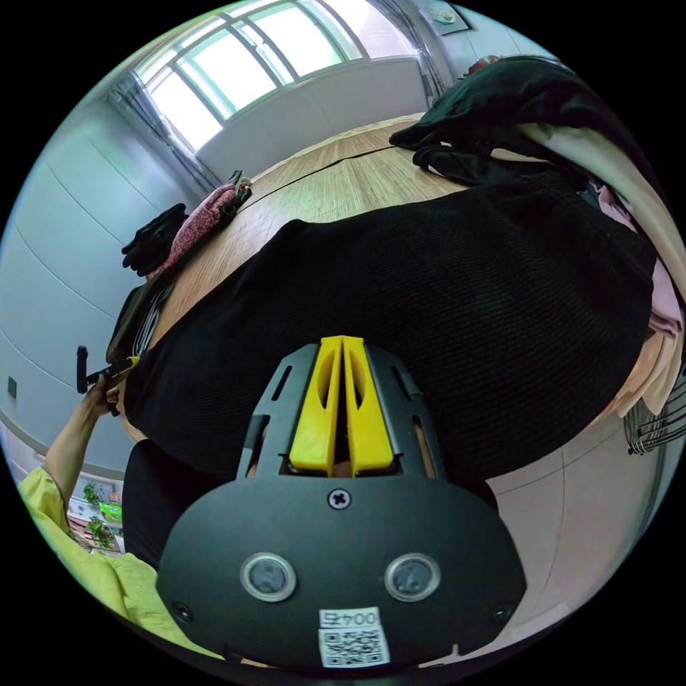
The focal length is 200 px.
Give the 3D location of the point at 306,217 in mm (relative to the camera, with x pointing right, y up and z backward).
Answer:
(-92, 309, -406)

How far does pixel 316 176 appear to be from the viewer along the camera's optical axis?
21.57 inches

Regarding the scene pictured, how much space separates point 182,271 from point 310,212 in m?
0.72

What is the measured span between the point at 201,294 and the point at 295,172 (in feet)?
2.40

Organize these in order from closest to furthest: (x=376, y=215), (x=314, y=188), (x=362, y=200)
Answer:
(x=376, y=215), (x=362, y=200), (x=314, y=188)

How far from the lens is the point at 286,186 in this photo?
61.6 cm

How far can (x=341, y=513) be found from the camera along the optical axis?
4.2 cm

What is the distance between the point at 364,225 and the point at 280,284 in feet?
0.46

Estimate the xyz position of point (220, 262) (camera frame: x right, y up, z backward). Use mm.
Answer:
(-375, 262, -502)

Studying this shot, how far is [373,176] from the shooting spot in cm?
39.9

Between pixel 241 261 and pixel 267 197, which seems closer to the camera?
pixel 241 261

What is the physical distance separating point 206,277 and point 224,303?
302 millimetres

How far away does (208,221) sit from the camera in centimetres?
62.3

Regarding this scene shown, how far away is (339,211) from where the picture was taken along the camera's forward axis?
0.37m

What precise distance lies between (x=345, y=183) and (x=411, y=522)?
2.065ft

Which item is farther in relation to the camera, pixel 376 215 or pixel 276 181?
pixel 276 181

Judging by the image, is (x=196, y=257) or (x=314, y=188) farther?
(x=196, y=257)

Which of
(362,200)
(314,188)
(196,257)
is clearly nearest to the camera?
(362,200)

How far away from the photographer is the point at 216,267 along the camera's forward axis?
49.6 cm

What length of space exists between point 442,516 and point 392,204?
0.42 meters

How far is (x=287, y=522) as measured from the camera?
0.04 metres

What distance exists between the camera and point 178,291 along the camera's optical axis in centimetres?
60.0

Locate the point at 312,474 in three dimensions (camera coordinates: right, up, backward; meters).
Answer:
(-0.011, -0.042, -0.060)
